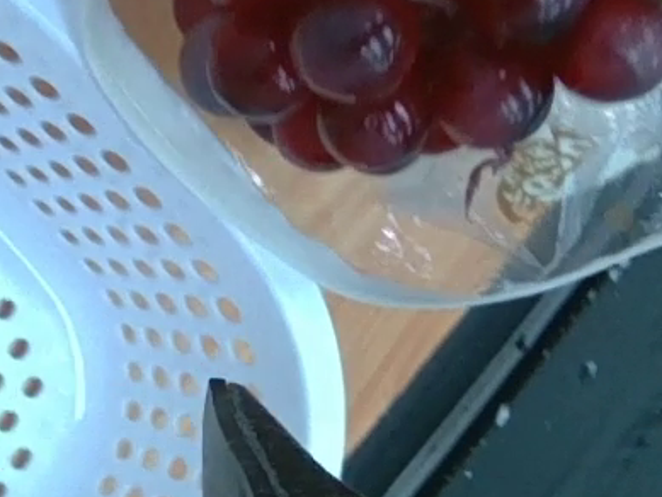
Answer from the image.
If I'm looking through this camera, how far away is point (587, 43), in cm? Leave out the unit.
18.7
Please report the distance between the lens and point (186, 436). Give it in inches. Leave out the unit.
11.4
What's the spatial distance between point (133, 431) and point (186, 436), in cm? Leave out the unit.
2.3
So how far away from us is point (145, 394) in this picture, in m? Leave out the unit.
0.303
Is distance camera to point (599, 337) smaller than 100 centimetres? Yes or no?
yes
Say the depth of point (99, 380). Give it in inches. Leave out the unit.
12.3
